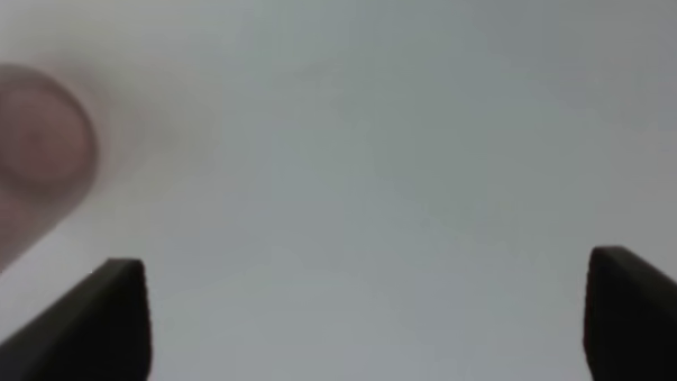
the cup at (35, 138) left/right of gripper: left
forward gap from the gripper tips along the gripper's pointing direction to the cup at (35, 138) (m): 0.14
